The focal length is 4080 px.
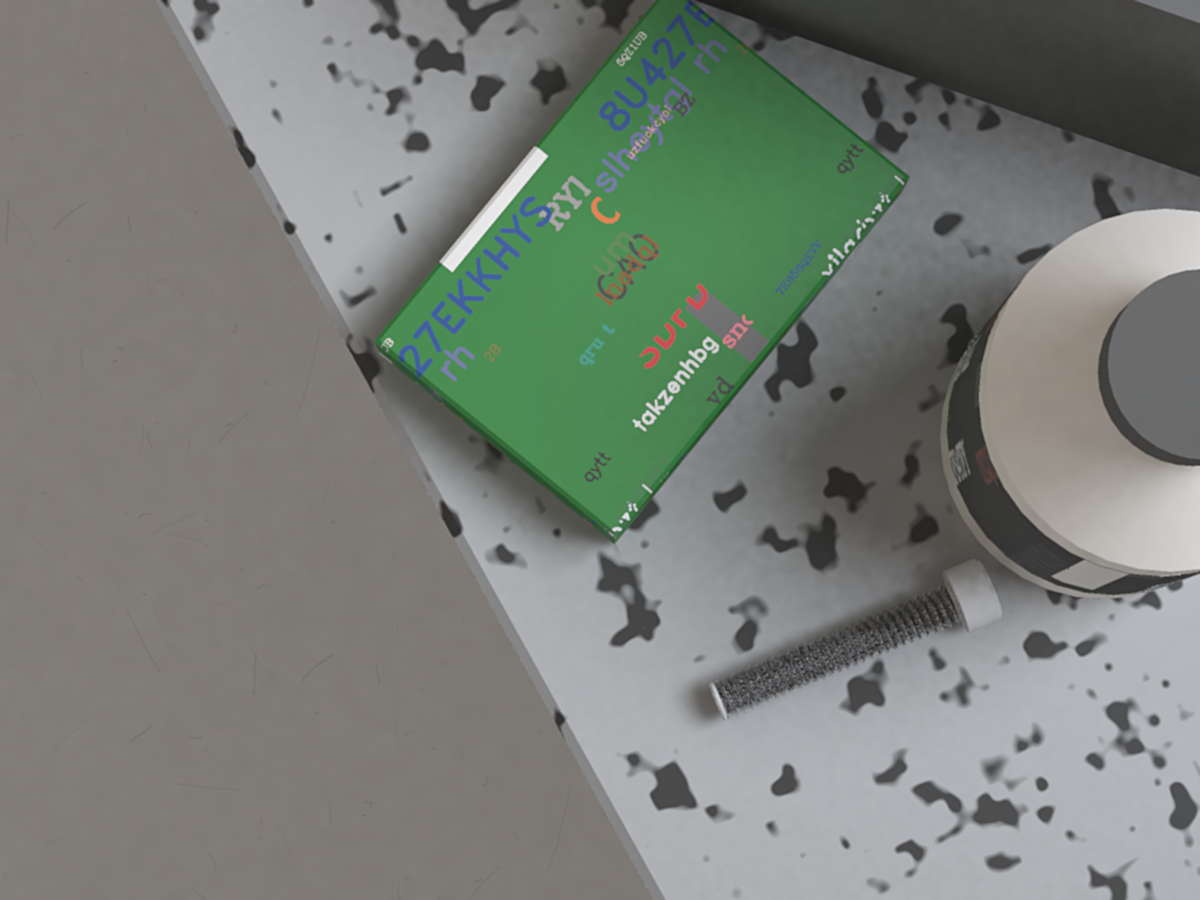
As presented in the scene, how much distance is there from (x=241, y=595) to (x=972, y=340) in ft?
2.529

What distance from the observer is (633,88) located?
2.458 feet

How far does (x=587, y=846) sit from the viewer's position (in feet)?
4.921

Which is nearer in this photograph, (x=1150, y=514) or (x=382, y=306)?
(x=1150, y=514)

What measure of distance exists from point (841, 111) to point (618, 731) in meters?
0.124

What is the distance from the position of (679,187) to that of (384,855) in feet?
2.569

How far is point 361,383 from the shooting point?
59.63 inches

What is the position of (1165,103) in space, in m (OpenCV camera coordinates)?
(0.100, -0.061, 0.718)

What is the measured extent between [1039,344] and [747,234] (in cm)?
9.4

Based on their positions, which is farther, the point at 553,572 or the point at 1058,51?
the point at 553,572

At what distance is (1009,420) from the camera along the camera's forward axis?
67.2cm

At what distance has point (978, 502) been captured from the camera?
0.730 metres

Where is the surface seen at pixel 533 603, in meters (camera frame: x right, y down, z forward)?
(-0.012, 0.029, 0.763)

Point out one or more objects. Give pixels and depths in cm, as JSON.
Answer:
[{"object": "bolt", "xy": [912, 619], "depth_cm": 75.4}]

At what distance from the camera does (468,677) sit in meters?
1.505

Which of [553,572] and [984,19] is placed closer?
[984,19]

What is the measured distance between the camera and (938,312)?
2.520 feet

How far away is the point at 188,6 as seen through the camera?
773 millimetres
